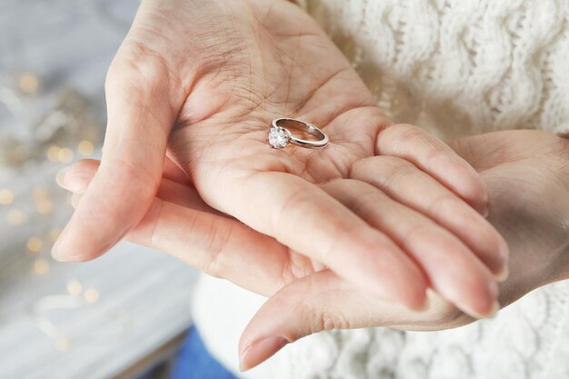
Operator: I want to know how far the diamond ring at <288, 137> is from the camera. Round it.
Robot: 31 cm
